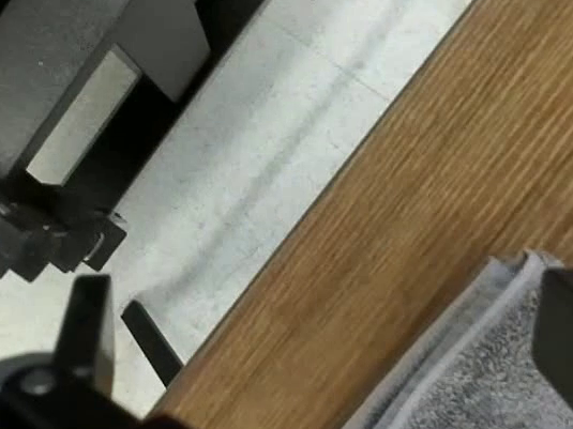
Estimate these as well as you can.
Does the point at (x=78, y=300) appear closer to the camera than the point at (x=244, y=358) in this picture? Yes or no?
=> Yes.
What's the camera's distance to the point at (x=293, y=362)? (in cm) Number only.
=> 33.5
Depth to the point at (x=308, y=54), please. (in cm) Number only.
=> 108.8
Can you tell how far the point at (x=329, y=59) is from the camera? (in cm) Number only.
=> 108.7
